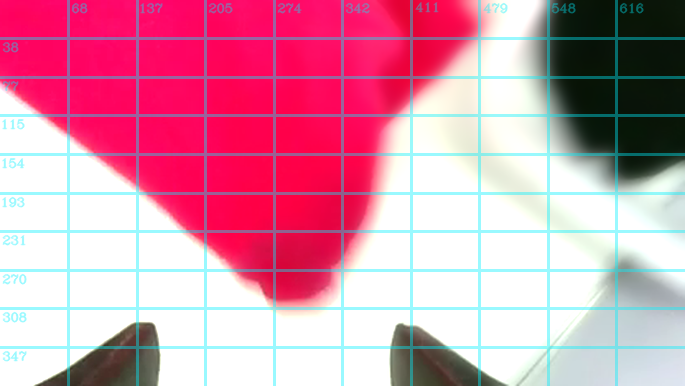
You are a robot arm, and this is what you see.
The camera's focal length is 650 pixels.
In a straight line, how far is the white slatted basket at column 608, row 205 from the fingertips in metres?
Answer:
Around 0.358 metres
